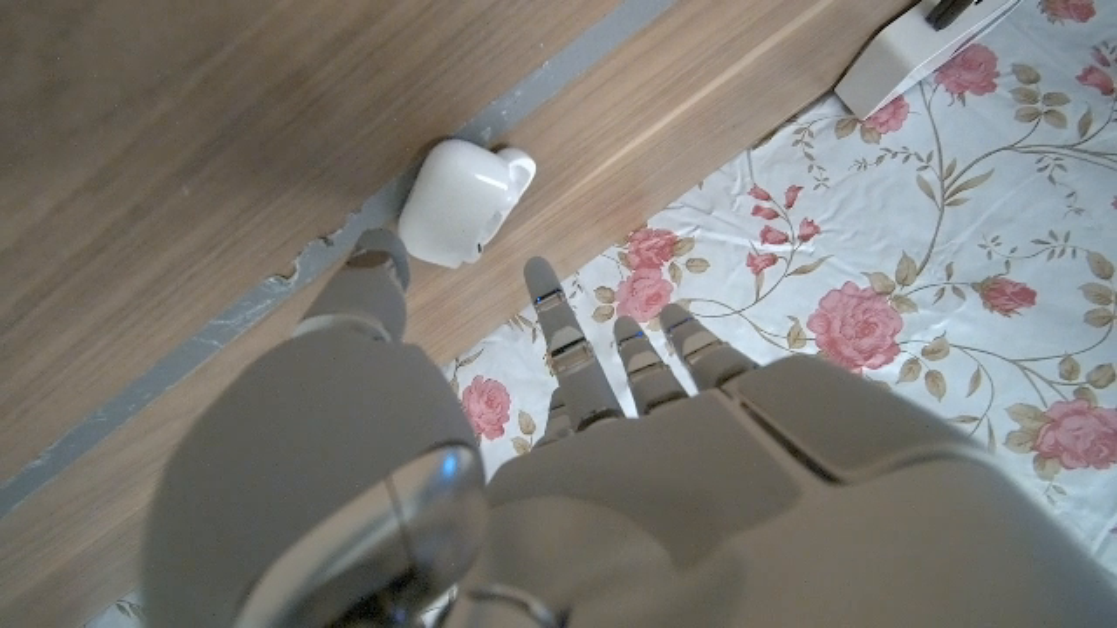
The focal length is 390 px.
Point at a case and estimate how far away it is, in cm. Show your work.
Location: (463, 201)
Edge pixels: (432, 262), (488, 150)
Span in pixels = √((488 − 432)² + (262 − 150)²) = 125 px
Physical span ≈ 5.3 cm
Depth = focal length × physical span / span in pixels = 390 × 5.3 / 125 = 16.5 cm
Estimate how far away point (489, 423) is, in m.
0.429
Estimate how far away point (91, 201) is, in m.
0.102
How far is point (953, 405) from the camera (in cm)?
35.0
